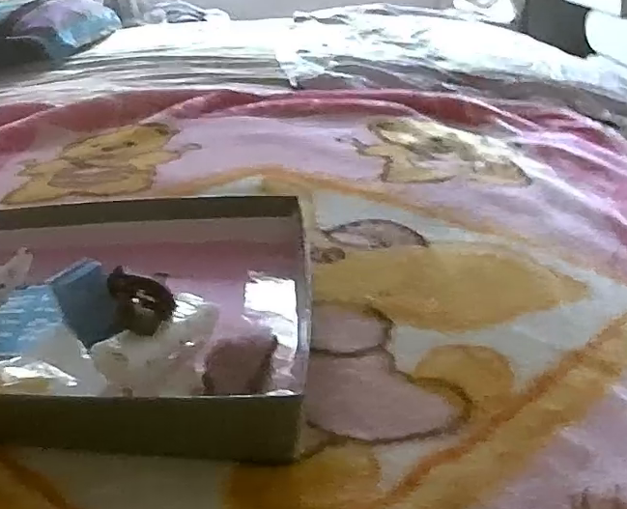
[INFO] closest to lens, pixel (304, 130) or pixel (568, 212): pixel (568, 212)
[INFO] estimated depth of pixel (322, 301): 39 cm
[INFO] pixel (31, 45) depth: 122 cm
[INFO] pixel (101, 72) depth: 113 cm
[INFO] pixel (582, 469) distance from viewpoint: 27 cm
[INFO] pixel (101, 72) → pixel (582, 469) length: 113 cm
